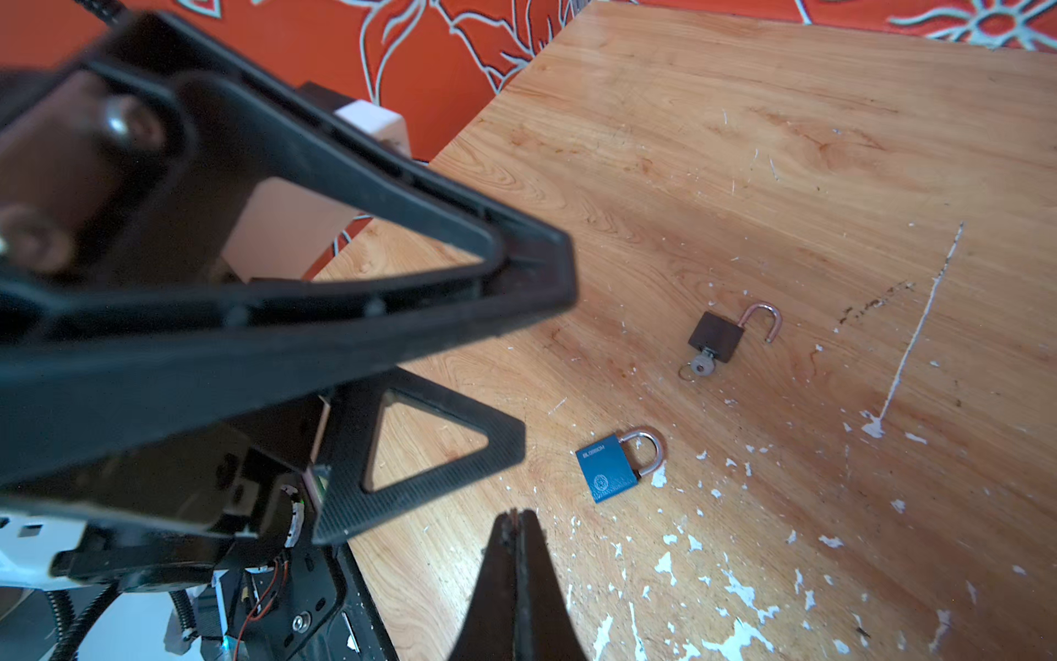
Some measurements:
### Is it true that the dark padlock seen at (x=717, y=334) is anywhere but the right half of the image?
no

### Which half of a mirrored copy of this photo contains the dark padlock seen at (x=717, y=334), right or left?
left

